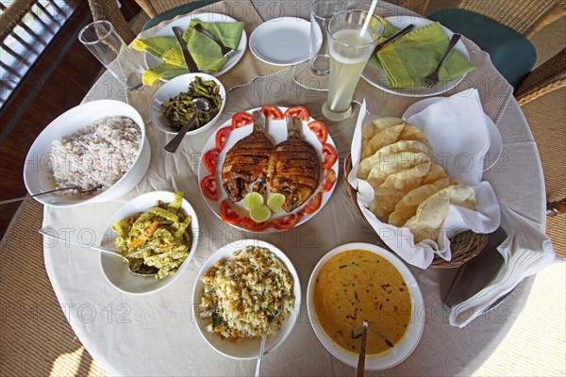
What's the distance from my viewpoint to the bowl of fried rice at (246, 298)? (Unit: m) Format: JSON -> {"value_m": 0.601}
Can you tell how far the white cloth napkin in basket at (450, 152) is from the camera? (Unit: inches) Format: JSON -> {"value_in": 26.5}
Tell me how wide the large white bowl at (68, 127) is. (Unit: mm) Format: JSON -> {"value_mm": 252}
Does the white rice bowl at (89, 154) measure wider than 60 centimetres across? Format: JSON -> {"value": false}
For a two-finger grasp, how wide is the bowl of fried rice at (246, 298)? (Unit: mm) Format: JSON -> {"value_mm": 190}
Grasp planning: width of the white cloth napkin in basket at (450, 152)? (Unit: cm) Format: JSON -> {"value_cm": 30.9}
